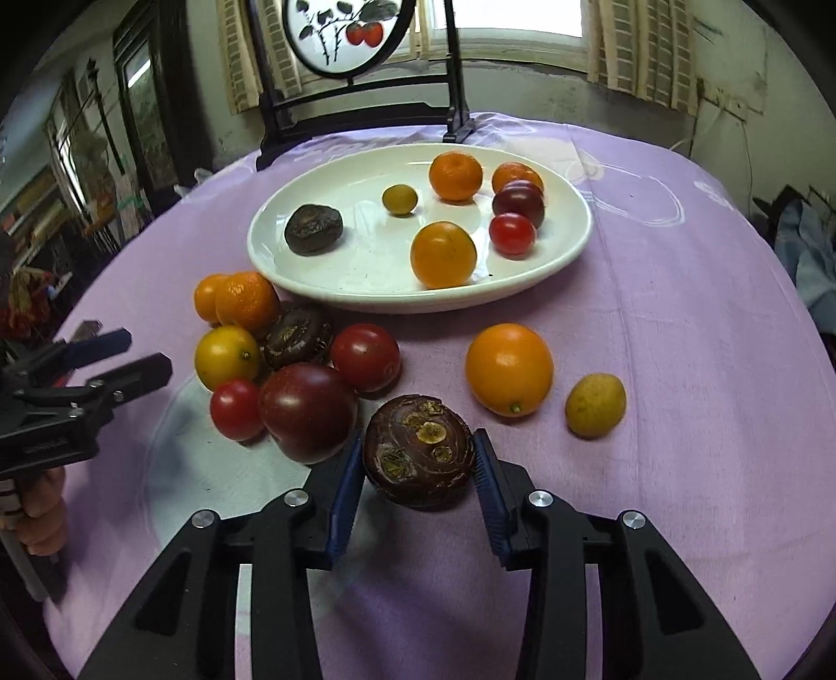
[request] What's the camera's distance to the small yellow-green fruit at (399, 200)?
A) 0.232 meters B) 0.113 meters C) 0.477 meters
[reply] A
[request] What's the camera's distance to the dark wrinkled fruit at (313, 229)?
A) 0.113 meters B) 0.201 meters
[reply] B
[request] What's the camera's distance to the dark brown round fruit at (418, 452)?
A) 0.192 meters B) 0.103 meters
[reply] B
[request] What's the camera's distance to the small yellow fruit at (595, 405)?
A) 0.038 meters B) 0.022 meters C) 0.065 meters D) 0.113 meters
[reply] D
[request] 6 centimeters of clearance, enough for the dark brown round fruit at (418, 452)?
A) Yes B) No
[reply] A
